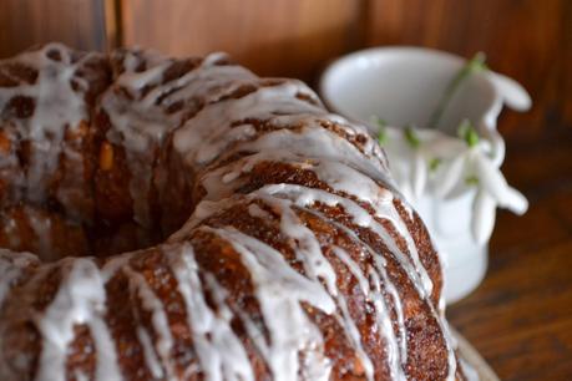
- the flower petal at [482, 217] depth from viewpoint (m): 0.573
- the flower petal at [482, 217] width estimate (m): 0.008
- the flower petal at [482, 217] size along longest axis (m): 0.020
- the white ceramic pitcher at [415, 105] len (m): 0.101
